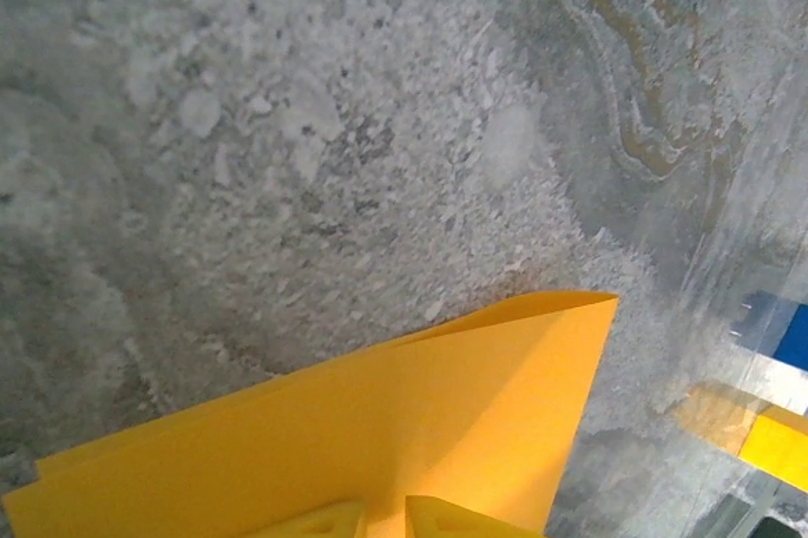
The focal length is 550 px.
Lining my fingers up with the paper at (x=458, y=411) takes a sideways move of 13 mm to the right.
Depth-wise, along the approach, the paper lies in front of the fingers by 8 mm.
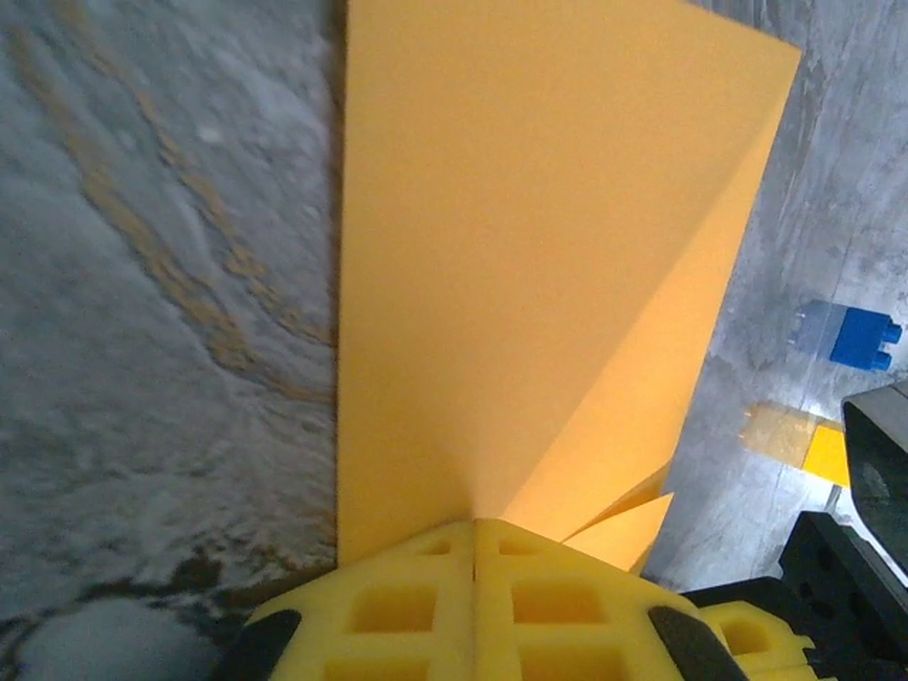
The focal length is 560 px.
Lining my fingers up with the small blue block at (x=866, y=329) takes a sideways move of 216 mm to the right.
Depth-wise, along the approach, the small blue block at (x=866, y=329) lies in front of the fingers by 206 mm.
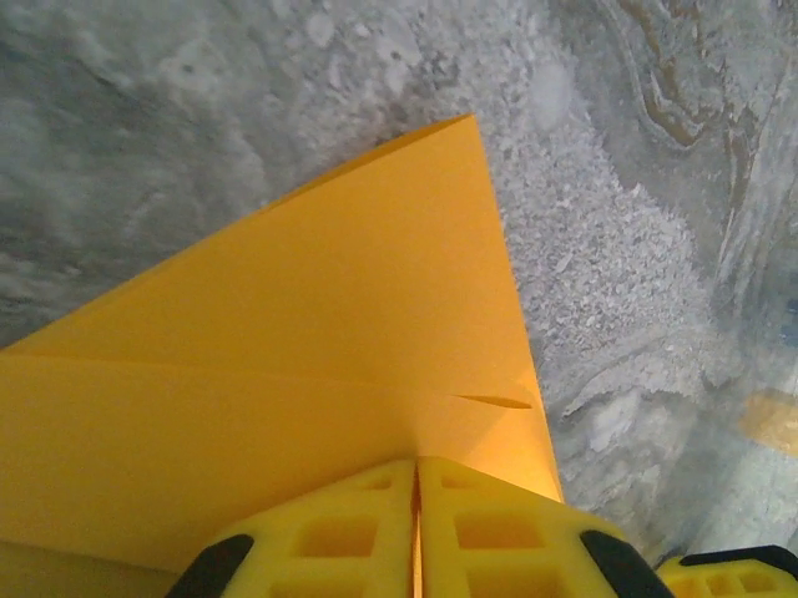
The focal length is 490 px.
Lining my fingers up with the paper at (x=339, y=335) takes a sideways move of 11 mm to the left.
